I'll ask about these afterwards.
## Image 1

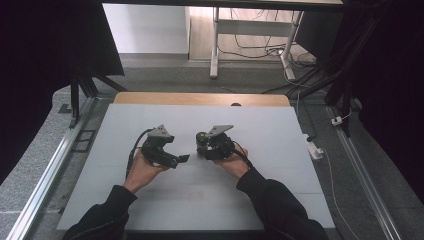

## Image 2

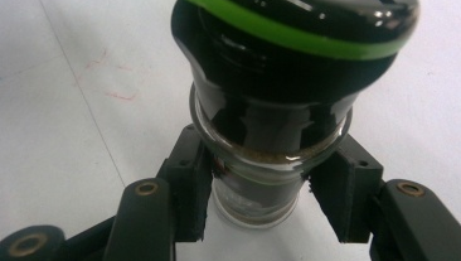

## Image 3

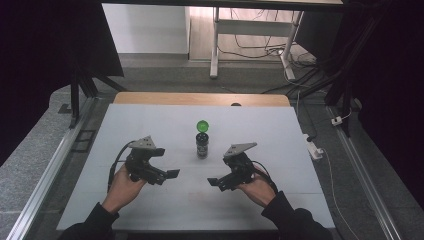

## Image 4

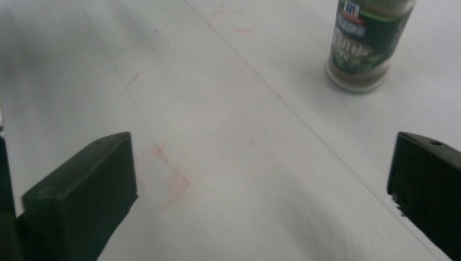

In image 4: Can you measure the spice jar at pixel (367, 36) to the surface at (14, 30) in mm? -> 355 mm
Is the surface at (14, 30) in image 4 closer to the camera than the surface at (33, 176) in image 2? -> No
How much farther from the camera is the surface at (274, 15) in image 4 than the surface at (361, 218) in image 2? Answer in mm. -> 168 mm
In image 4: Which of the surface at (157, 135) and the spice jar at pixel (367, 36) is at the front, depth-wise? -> The spice jar at pixel (367, 36)
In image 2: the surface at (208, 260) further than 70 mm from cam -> Yes
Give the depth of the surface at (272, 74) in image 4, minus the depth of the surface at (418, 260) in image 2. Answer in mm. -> 162 mm
